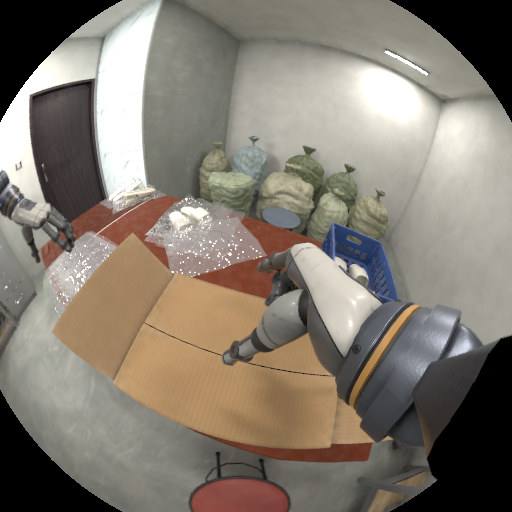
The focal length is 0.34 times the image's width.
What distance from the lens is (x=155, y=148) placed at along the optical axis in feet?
4.309

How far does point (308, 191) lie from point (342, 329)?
6.039 feet

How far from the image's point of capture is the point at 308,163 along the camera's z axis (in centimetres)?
192.9

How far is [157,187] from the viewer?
5.234ft

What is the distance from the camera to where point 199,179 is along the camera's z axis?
227.9cm

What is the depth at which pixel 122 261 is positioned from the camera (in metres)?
0.269

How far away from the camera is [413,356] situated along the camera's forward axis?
0.030 meters

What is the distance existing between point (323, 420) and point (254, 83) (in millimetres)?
3213

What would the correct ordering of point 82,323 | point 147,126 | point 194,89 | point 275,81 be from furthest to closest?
point 275,81 > point 194,89 > point 147,126 > point 82,323

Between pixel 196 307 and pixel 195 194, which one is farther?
pixel 195 194

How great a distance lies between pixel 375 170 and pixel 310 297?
9.272 feet

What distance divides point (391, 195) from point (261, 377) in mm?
2983

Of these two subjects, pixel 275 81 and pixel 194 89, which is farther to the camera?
pixel 275 81

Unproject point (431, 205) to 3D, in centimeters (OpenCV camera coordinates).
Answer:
(227.0, -65.3, 135.6)

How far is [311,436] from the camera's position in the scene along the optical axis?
0.508 feet

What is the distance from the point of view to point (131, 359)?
0.676ft

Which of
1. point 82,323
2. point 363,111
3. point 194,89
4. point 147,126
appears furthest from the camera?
point 363,111

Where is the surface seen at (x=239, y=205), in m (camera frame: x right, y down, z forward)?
(-0.173, -0.529, 1.766)

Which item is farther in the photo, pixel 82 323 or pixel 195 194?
pixel 195 194

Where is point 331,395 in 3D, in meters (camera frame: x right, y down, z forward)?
(0.128, 0.237, 0.209)

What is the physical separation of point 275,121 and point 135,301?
2.765 meters

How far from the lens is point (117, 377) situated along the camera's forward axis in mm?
173

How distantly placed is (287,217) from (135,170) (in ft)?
5.357
